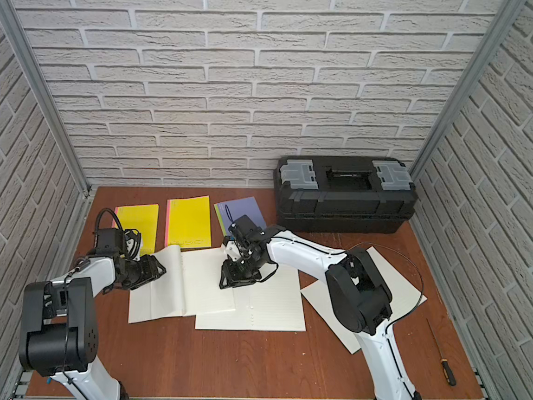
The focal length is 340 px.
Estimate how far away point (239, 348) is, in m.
0.87
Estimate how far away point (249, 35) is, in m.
0.86
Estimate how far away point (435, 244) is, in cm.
109.7
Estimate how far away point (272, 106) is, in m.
1.02
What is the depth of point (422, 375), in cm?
83.4
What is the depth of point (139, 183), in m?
1.27
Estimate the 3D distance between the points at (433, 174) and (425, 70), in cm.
34.3
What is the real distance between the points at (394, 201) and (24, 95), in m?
1.08
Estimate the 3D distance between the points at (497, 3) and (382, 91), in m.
0.30
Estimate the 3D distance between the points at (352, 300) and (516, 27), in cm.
79.0
